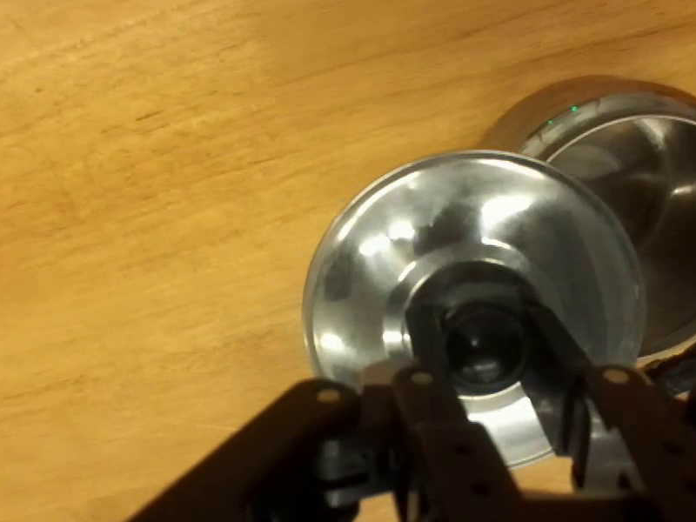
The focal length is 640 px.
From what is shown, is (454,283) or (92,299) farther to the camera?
(92,299)

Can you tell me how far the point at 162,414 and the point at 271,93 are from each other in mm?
184

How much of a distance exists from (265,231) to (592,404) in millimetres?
214

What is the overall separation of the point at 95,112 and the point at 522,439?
0.762 feet

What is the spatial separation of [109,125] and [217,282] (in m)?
0.088

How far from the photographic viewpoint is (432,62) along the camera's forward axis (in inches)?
11.17

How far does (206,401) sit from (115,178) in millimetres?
127

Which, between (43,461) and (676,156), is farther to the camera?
(43,461)

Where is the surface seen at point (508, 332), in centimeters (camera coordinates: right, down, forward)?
(4.1, 1.9, 16.2)

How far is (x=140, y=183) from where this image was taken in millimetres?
307

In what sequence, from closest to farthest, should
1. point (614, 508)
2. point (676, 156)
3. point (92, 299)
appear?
1. point (614, 508)
2. point (676, 156)
3. point (92, 299)

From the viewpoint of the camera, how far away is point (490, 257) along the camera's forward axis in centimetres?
17.2

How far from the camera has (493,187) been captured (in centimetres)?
17.1

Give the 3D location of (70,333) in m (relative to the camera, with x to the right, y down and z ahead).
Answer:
(-0.143, 0.038, 0.336)

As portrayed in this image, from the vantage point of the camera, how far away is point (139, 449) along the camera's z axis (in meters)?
0.362

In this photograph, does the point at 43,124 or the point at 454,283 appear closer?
the point at 454,283

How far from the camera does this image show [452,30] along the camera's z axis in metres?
0.279

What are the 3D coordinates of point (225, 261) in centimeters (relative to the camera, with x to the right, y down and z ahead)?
(-6.0, 0.0, 32.0)

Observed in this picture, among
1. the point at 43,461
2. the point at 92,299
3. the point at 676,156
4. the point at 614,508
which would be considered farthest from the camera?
the point at 43,461

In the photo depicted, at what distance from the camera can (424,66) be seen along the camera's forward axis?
0.933ft

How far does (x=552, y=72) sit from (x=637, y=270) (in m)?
0.138

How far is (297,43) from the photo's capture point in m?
0.283

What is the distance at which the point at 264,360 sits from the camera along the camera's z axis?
340 millimetres
